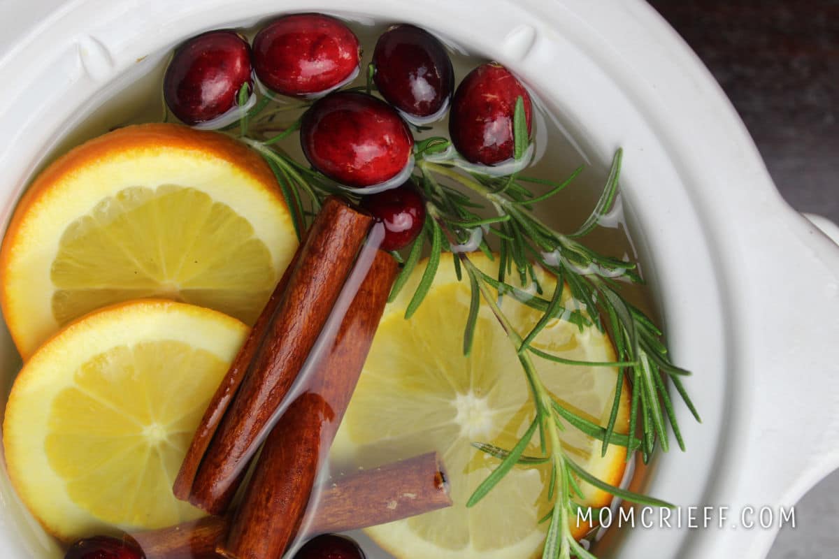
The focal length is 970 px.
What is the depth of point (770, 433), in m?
0.193
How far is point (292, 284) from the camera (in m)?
0.211
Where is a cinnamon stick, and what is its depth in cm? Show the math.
Pixel: (277, 353)
Edges: (198, 507), (349, 208)
Span in the image = sqrt((349 - 198)^2 + (507 - 208)^2) = 335 px
Physical span ≈ 7.3 cm
Depth = focal length * physical span / span in the image = 970 * 7.3 / 335 = 21.1 cm
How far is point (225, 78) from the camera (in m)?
0.205
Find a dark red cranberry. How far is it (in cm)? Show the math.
Pixel: (356, 139)
Edges: (302, 121), (410, 156)
Span in the image = sqrt((410 - 302)^2 + (156 - 121)^2) = 114 px
Physical span ≈ 2.4 cm
Depth = focal length * physical span / span in the image = 970 * 2.4 / 114 = 20.4 cm
